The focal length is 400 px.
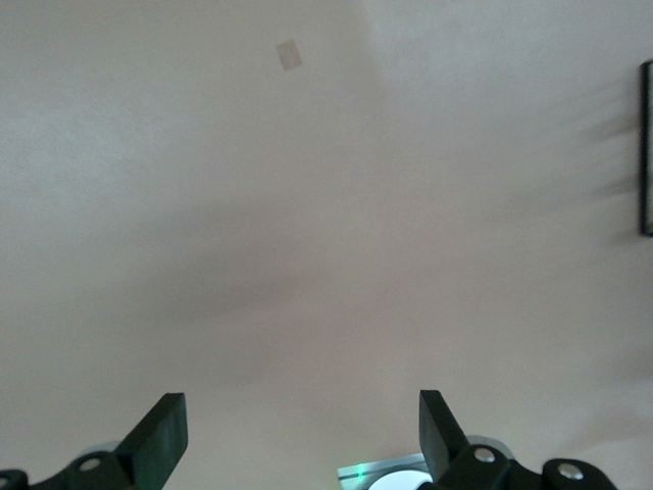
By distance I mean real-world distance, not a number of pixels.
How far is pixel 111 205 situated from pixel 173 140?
0.126 m

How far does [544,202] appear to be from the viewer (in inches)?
20.71

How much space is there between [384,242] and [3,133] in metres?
0.509

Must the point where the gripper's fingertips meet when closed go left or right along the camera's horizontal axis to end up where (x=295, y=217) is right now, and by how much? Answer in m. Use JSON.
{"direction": "left", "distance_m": 0.036}

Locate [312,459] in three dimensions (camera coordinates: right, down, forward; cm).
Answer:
(-2.9, 35.5, 66.4)

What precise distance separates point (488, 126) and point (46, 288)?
0.647 m

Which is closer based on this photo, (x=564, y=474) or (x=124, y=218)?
(x=564, y=474)

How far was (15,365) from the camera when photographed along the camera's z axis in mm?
605

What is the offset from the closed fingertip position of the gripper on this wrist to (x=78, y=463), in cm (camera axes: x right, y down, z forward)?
(-5.6, -0.6, -6.1)

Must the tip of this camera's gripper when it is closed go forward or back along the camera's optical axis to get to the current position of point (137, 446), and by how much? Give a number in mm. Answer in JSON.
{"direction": "back", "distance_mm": 50}

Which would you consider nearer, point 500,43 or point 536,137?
point 500,43

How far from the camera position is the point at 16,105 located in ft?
1.598

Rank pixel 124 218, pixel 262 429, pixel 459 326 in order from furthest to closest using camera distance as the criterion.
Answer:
1. pixel 262 429
2. pixel 459 326
3. pixel 124 218

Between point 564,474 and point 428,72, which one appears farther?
point 428,72

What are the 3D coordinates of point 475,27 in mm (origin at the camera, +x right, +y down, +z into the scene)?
(172, -261, 460)

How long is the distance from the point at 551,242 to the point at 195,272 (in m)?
0.498

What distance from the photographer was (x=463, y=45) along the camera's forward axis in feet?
1.531

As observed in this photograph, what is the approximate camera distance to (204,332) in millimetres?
587

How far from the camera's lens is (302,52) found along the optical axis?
469 mm

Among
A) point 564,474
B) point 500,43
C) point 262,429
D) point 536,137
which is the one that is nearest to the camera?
point 564,474

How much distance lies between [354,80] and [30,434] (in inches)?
29.44

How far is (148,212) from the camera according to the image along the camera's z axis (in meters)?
0.530

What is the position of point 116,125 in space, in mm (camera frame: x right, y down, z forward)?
(-268, -157, 495)

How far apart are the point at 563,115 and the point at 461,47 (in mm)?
157

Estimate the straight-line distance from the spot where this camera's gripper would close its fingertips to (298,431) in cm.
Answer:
53.6

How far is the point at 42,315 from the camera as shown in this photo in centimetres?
57.8

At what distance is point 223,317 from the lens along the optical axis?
22.81 inches
